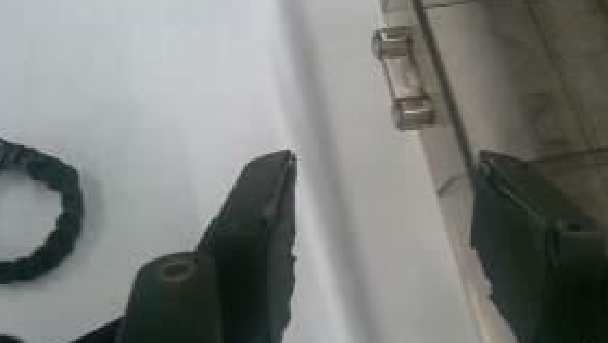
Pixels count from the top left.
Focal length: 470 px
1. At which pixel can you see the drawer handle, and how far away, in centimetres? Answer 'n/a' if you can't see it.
(402, 77), 14.6 cm
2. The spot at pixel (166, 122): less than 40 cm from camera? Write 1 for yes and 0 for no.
1
